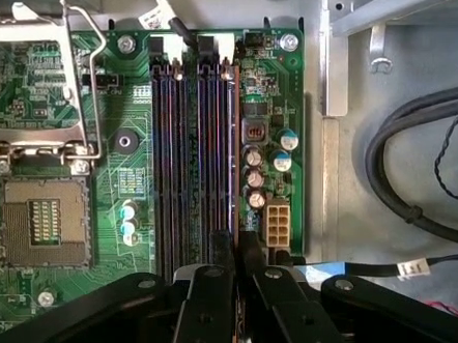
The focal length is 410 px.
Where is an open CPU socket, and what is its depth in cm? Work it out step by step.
Pixel: (45, 221)
Edges: (1, 222), (88, 222)
Size in the image = 88 - 1 = 87 px
Physical size: about 3.9 cm
Depth = focal length * physical size / size in the image = 410 * 3.9 / 87 = 18.4 cm
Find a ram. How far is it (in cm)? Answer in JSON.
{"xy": [234, 164], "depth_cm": 17.4}
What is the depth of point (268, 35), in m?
0.182
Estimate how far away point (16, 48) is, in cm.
18.2
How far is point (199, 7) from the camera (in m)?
0.190
